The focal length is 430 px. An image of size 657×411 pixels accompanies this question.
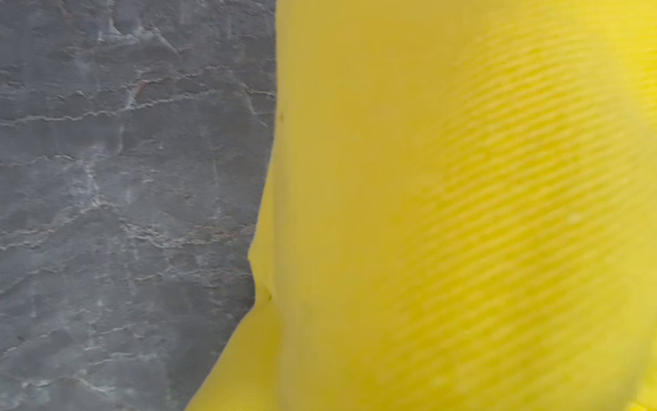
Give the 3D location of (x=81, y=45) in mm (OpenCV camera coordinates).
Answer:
(-114, -71, 211)

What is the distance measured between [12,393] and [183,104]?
13.9 centimetres

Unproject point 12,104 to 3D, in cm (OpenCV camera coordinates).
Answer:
(-14.2, -4.4, 21.3)

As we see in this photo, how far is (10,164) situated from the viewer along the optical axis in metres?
0.215

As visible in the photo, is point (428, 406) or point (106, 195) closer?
point (428, 406)

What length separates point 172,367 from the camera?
217mm

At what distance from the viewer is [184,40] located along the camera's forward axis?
0.688 ft

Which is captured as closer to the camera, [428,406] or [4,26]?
[428,406]

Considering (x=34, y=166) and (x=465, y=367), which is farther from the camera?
(x=34, y=166)

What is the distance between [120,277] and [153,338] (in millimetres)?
30

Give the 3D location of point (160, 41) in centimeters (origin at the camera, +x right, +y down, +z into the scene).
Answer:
(-7.8, -7.4, 21.0)

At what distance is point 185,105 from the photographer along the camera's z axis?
21.1 centimetres

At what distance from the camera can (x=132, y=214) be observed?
21.4cm

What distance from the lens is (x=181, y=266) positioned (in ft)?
0.704

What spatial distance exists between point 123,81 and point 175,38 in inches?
1.19

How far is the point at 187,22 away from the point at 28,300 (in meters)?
0.136

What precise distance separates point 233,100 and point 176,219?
5.8 cm

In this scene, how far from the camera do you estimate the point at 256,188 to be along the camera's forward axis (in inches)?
8.34

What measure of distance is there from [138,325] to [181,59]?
11.6 centimetres

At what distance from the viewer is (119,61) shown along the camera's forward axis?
21.1cm

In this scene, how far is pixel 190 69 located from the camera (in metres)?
0.210
